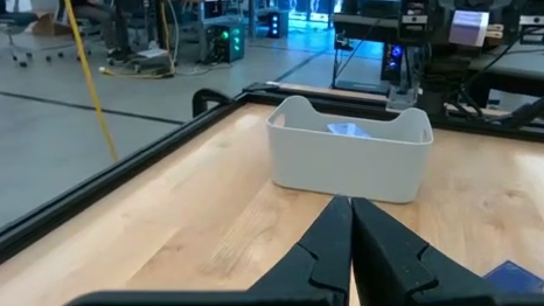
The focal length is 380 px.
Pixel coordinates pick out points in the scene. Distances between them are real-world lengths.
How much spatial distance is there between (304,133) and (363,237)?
347mm

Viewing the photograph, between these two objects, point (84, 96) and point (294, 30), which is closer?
point (84, 96)

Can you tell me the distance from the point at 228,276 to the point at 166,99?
3329 mm

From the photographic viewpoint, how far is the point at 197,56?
463.5 cm

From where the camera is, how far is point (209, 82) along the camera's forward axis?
3859mm

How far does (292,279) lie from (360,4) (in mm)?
1234

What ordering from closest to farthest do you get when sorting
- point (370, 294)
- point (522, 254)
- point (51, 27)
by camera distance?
point (370, 294), point (522, 254), point (51, 27)

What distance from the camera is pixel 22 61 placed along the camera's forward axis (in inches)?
172.21

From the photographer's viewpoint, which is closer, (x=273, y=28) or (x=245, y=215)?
(x=245, y=215)

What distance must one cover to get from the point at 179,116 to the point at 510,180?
9.295ft

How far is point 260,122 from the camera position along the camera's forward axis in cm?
68.3

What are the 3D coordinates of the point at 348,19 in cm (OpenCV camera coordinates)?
(23.7, -41.2, 113.5)

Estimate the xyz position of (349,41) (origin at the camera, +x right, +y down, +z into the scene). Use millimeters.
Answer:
(249, -356, 1178)

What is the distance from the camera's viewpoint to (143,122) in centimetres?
298.7

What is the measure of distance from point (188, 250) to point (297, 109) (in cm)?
25.9

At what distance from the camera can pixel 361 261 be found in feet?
0.284

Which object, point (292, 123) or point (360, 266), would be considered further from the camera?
point (292, 123)

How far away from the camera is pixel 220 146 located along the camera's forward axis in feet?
1.915

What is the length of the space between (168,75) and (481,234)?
162.06 inches

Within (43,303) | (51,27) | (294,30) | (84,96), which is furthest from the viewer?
(51,27)

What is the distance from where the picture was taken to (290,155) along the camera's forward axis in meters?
0.448

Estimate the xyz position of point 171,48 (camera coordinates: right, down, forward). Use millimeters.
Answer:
(-1142, -1199, 4437)

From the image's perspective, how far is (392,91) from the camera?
31.84 inches
